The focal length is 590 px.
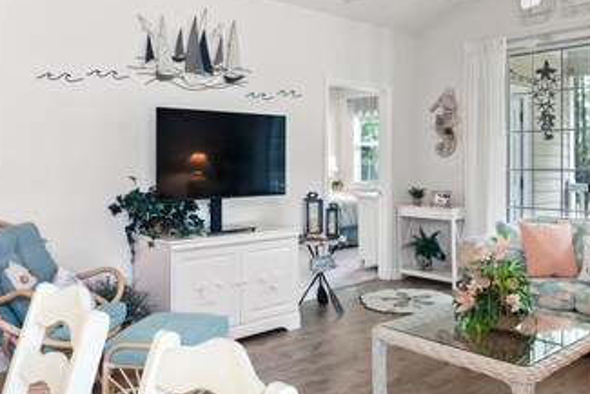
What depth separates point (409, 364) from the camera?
388 centimetres

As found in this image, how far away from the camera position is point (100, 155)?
439 centimetres

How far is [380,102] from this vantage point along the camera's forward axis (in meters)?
6.49

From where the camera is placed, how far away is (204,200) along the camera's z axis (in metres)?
4.92

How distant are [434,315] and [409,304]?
197cm

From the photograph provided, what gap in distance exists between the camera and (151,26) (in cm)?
458

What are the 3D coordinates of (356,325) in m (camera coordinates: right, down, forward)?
(0.51, 1.04, 4.81)

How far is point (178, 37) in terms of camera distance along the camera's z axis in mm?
4721

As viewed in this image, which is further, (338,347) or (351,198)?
(351,198)

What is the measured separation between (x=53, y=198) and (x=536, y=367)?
128 inches

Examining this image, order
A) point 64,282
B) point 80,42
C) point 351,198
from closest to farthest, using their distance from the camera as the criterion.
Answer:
point 64,282 → point 80,42 → point 351,198

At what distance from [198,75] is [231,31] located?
0.51 m

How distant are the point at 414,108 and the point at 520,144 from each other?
1.33 meters

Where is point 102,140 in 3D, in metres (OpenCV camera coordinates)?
(-1.40, -0.42, 4.39)

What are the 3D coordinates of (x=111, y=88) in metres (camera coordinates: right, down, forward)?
(-1.35, -0.81, 4.42)

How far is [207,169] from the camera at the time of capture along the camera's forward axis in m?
4.65

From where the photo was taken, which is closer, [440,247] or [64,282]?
[64,282]

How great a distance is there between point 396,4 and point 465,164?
71.3 inches

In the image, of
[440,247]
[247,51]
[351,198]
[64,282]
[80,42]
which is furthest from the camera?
[351,198]

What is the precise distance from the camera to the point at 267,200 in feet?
17.8

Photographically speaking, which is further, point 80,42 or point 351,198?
point 351,198

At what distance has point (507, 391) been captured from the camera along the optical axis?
11.0 feet

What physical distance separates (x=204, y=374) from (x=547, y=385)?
3033 mm
